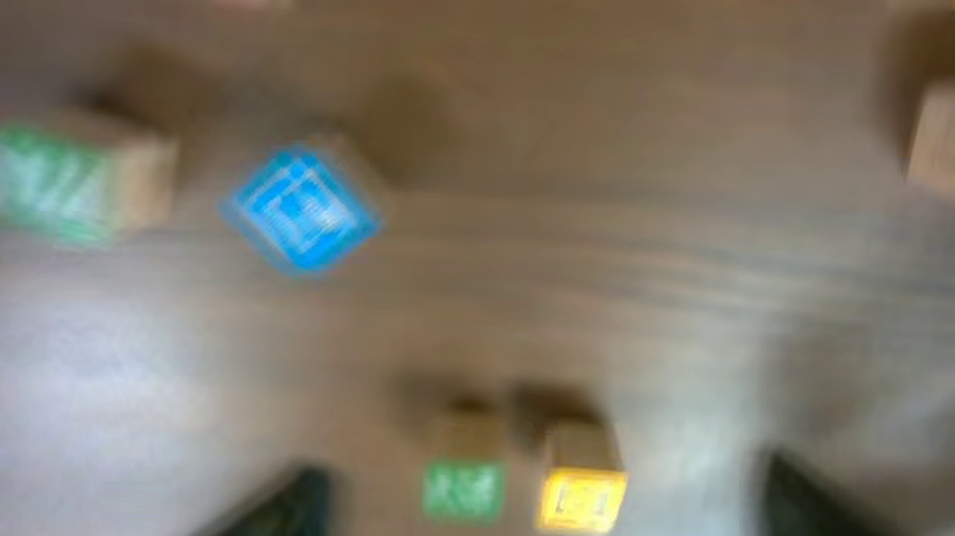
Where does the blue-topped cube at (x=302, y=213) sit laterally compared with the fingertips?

Left 6.6 centimetres

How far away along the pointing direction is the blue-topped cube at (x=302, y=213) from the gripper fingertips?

~8.1 centimetres

